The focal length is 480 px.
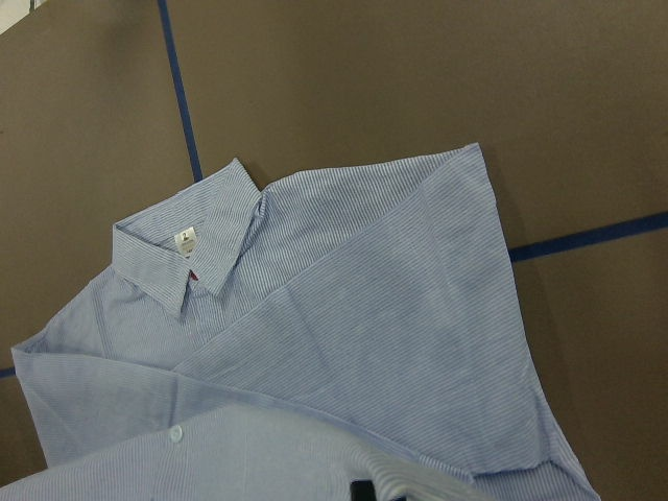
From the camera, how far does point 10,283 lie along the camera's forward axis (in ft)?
1.874

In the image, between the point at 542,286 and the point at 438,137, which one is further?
the point at 438,137

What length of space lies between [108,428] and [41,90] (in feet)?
1.259

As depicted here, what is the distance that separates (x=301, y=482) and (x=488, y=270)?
18.4cm

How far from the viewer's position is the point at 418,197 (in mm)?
363

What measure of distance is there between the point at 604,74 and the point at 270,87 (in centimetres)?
25.7

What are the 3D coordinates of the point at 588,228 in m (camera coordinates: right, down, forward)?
(0.168, -0.014, 0.321)

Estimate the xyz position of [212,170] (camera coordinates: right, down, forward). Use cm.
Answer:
(-11.4, -7.3, 44.9)

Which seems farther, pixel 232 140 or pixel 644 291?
pixel 232 140

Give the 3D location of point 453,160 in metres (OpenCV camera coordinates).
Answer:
(0.084, -0.063, 0.343)

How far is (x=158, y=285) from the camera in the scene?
47.2cm

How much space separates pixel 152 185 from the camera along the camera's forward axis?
0.478m

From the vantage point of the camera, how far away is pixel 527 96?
33.5 cm

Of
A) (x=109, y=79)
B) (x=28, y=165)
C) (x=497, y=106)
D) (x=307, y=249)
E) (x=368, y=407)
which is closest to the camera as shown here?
(x=497, y=106)

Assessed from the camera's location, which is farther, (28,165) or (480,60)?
(28,165)

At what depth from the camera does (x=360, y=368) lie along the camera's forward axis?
378mm

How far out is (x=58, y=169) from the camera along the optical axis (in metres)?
0.535

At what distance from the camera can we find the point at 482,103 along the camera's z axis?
347mm

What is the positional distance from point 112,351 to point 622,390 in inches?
18.11

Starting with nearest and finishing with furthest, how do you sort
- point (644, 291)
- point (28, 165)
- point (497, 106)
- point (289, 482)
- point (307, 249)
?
1. point (289, 482)
2. point (644, 291)
3. point (497, 106)
4. point (307, 249)
5. point (28, 165)

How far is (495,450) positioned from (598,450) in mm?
66

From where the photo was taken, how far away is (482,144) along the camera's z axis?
13.67 inches

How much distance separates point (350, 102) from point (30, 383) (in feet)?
1.564
